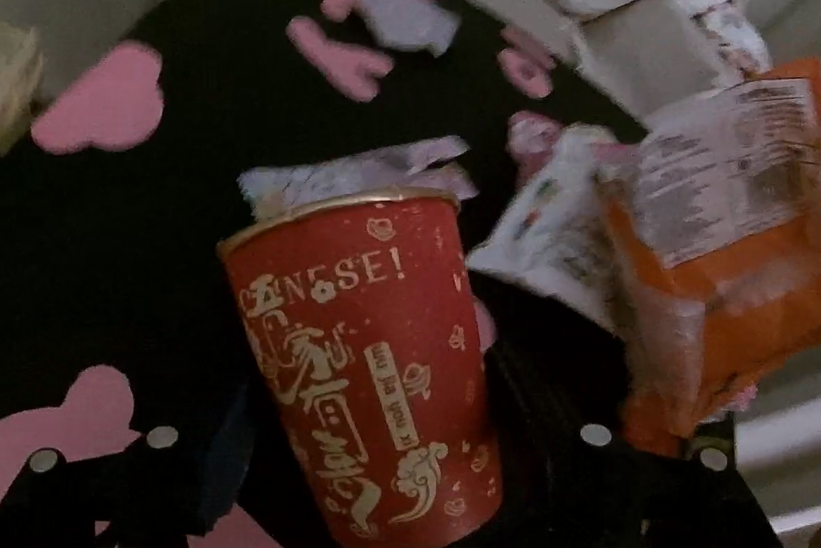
Question: If the orange snack wrapper at (743, 261) is handed over to where the red paper cup at (354, 299) sits, which way does it travel in the image, right or left?
Answer: Left

Question: If the picture were mirrored horizontally, on which side of the orange snack wrapper at (743, 261) would the red paper cup at (354, 299) show up, right or left?
Answer: Right

